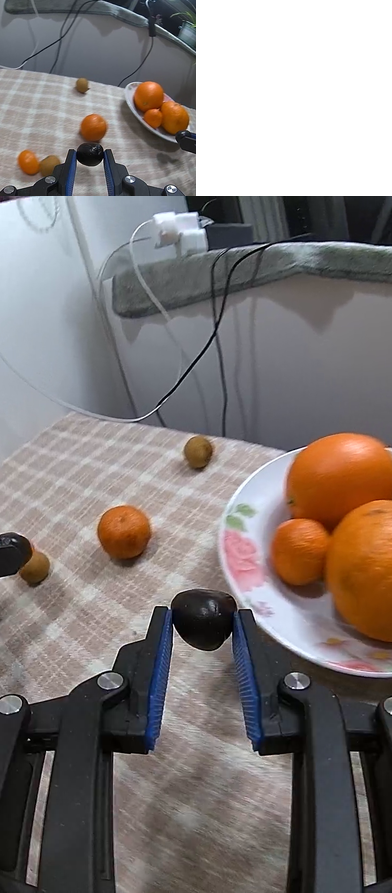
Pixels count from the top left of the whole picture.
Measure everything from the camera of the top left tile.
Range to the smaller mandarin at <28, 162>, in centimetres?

12.4 cm

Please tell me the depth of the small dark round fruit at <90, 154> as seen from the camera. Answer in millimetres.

107 mm

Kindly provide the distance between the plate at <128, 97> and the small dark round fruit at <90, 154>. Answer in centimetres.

18.7 cm

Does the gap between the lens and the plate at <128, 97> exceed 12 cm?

Yes

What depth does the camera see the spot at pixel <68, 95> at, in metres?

0.258 m

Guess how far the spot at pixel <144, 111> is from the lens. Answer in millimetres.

272 mm

